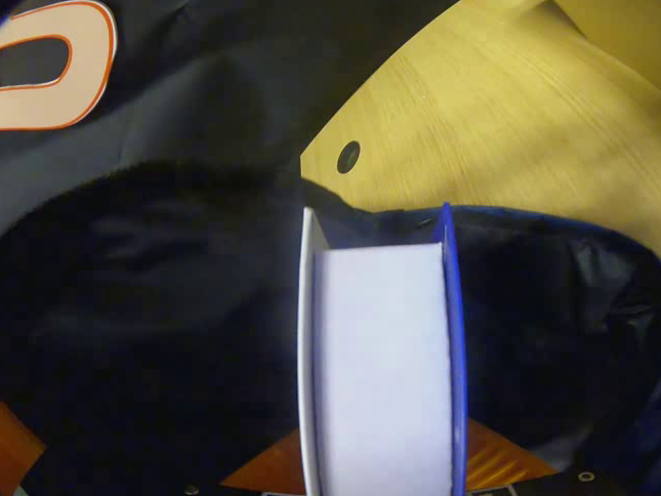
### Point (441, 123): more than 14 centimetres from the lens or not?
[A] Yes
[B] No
[A] Yes

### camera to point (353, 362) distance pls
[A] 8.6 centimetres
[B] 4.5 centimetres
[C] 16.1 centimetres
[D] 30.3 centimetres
[A] 8.6 centimetres

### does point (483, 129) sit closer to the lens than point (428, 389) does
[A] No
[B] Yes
[A] No

